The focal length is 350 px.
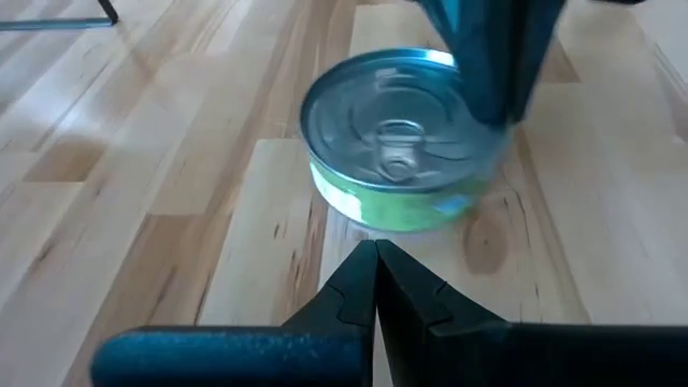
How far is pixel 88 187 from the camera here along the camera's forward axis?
0.180 meters

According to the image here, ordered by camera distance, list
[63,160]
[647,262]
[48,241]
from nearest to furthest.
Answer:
[647,262] → [48,241] → [63,160]

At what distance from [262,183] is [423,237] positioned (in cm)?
8.0

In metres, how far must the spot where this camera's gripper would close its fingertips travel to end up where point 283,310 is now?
0.048

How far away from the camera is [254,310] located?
13.3 centimetres

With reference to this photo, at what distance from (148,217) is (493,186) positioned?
16.1cm

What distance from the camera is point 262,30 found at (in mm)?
259

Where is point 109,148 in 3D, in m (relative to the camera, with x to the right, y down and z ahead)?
(-0.135, -0.027, 0.196)

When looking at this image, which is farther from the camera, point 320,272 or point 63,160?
point 63,160

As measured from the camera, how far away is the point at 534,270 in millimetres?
132

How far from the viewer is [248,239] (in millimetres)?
152

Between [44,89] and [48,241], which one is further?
[44,89]

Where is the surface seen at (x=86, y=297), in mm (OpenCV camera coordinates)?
(-108, 42, 143)

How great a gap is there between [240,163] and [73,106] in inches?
5.37

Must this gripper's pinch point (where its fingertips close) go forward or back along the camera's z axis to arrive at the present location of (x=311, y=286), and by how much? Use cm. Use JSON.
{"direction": "forward", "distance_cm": 2.8}

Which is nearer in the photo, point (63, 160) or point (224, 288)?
point (224, 288)

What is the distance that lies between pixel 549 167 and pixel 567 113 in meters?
0.041

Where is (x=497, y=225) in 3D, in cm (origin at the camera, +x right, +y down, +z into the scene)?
(6.3, 1.2, 14.5)

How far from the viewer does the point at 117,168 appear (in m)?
0.186

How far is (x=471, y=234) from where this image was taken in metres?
0.144

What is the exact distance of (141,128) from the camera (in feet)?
0.669

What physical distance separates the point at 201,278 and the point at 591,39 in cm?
26.2

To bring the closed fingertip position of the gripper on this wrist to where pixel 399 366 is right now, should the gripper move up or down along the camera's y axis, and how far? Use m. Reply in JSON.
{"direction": "down", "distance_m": 0.019}

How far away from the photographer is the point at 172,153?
0.620 feet

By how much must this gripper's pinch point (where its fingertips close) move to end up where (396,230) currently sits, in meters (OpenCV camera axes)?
(0.010, -0.005, 0.035)

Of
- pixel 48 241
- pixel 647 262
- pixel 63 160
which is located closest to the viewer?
pixel 647 262

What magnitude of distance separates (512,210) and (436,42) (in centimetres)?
13.3
